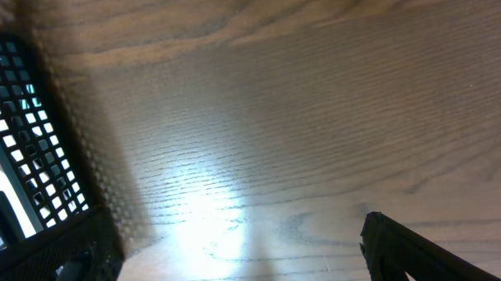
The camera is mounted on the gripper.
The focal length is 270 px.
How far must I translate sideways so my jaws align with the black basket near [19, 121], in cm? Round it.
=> 17 centimeters left.
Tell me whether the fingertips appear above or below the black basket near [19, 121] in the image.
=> Below.
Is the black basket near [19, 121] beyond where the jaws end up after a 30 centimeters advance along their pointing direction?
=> no
